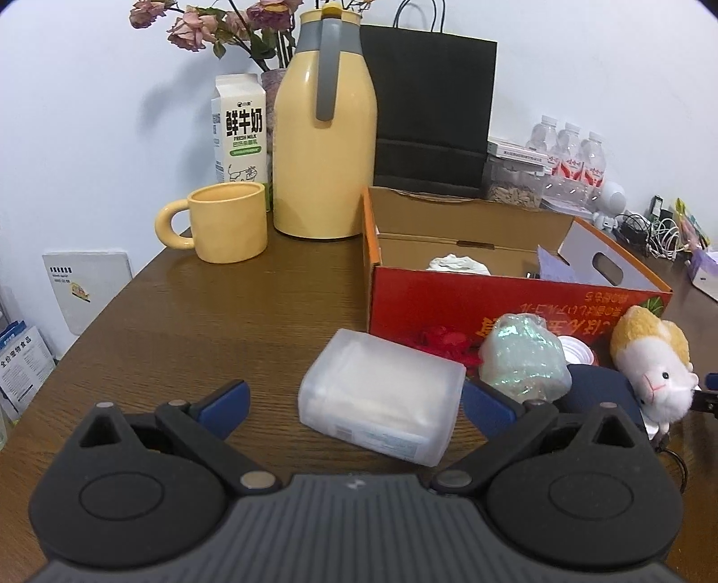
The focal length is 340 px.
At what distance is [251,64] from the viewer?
0.507 meters

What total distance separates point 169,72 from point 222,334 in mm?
629

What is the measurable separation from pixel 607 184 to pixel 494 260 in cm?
44.3

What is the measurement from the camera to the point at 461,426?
0.648ft

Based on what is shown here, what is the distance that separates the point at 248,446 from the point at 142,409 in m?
0.085

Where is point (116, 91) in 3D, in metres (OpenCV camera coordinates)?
(-0.556, -0.480, 0.508)

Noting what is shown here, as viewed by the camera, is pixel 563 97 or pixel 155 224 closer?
pixel 155 224

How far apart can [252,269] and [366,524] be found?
1.114 ft

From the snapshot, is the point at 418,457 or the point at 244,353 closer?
the point at 418,457

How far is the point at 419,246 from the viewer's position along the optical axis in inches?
16.90

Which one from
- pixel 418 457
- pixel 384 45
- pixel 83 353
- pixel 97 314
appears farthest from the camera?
pixel 97 314

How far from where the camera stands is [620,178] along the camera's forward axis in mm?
580

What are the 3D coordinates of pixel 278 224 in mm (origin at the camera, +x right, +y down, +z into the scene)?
(-106, -101, 439)

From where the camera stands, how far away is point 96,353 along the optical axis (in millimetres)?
224

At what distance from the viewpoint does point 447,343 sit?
8.19 inches

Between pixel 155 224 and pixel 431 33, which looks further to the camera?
pixel 431 33

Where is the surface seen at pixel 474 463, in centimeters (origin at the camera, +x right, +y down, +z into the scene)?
(2.6, 3.6, 6.5)

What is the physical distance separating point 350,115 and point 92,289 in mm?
919

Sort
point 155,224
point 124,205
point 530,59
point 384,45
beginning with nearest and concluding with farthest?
point 155,224, point 384,45, point 530,59, point 124,205

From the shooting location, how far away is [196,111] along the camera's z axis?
556 mm

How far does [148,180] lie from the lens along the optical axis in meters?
0.632

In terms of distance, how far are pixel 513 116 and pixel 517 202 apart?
20.5 cm

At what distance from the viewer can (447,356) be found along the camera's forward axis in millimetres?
204
